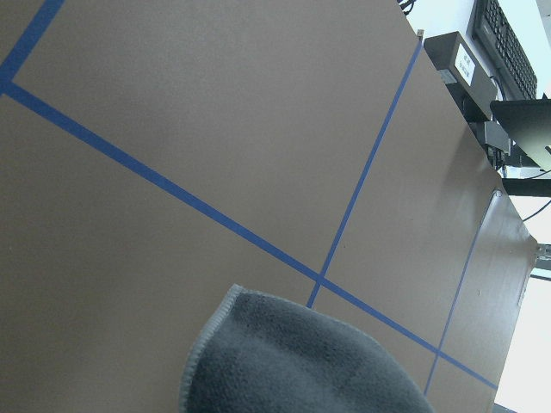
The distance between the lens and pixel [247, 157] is 0.42 m.
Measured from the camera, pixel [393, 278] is 0.64 m away.
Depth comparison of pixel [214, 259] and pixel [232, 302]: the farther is pixel [214, 259].
